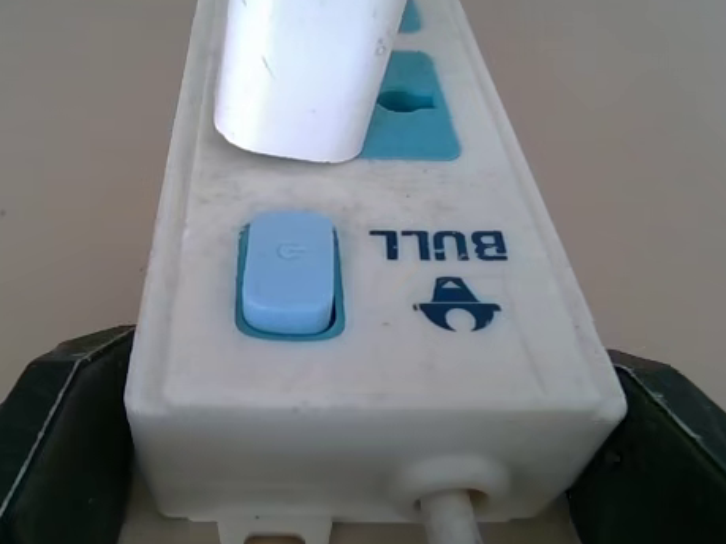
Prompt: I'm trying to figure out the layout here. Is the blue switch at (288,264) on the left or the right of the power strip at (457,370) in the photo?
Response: left

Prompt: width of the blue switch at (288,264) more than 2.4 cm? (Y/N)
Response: N

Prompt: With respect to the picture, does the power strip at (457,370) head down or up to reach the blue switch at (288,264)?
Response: up

